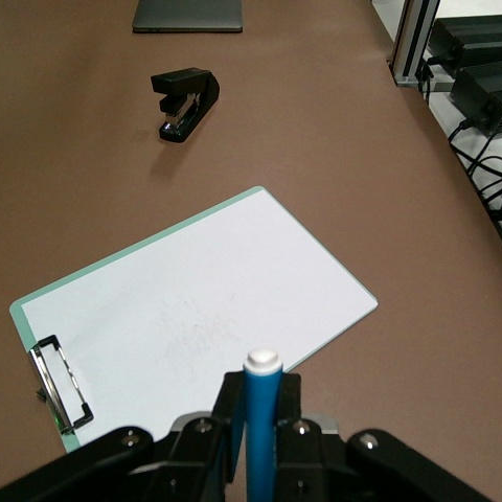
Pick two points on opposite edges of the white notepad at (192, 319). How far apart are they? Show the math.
True size ~ 28.3 cm
Edge pixels: (74, 375), (331, 254)
Apparent size = sqrt((331 - 74)**2 + (375 - 254)**2) = 284 px
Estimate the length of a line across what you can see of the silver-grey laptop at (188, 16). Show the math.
True size ~ 21.0 cm
Edge pixels: (134, 16), (241, 16)
Apparent size = 241 - 134 = 107 px
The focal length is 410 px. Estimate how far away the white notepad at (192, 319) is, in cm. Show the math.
Distance = focal length * true size / apparent size = 410 * 28.3 / 284 = 40.9 cm
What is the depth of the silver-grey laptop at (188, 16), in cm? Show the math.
Distance = focal length * true size / apparent size = 410 * 21.0 / 107 = 80.5 cm
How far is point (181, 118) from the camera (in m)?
0.58
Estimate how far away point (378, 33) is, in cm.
82.5
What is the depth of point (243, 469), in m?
0.32
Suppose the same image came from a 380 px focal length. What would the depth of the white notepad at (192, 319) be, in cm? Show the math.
Distance = focal length * true size / apparent size = 380 * 28.3 / 284 = 37.9 cm
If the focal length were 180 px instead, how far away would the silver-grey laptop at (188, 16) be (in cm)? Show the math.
Distance = focal length * true size / apparent size = 180 * 21.0 / 107 = 35.3 cm
